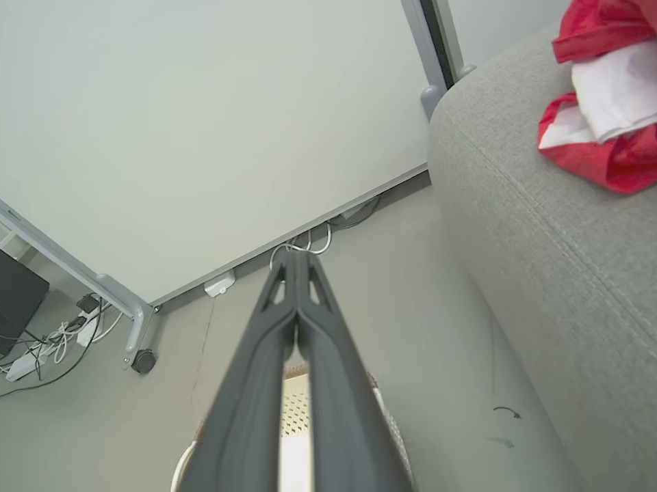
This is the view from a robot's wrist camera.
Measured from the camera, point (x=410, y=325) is 621 mm away.
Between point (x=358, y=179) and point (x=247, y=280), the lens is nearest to point (x=358, y=179).
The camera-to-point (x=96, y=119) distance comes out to 626 mm.
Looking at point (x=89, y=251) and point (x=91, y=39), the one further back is point (x=89, y=251).
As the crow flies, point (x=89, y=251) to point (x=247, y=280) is 425 mm.
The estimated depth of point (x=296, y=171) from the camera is 762 mm.
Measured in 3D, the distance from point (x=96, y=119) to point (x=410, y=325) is 733 mm.
